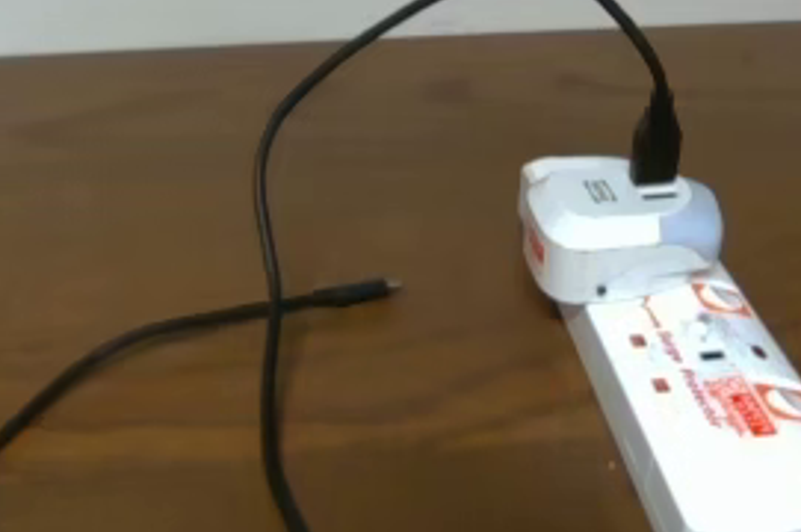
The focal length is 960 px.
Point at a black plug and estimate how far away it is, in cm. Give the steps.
Location: (660, 134)
Edges: (654, 90), (654, 184)
Apparent size = 184 - 90 = 94 px
True size ≈ 3.5 cm
Distance from the camera = focal length · true size / apparent size = 960 · 3.5 / 94 = 35.7 cm
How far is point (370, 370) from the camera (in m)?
0.357
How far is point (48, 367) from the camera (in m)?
0.359
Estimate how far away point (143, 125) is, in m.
0.526
